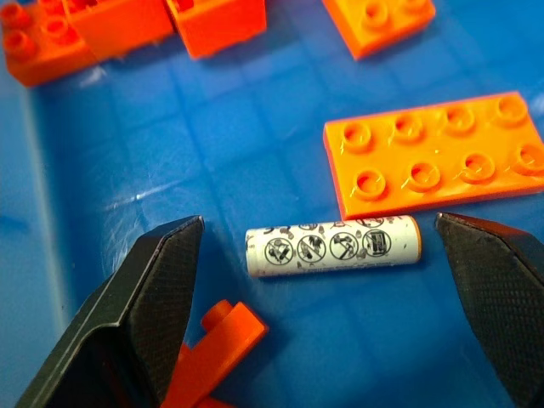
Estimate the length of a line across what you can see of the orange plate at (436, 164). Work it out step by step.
Physical size ≈ 3.2 cm
Opposite edges: (428, 105), (443, 205)
Size in pixels = sqrt((443 - 428)^2 + (205 - 105)^2) = 101 px
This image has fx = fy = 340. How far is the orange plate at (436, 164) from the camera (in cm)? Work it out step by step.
Distance from the camera = focal length * physical size / size in pixels = 340 * 3.2 / 101 = 10.8 cm
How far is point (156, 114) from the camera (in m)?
0.124
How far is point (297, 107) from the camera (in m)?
0.122
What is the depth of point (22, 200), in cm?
11.0
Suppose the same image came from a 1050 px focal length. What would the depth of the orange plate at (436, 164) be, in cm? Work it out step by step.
Distance from the camera = focal length * physical size / size in pixels = 1050 * 3.2 / 101 = 33.3 cm
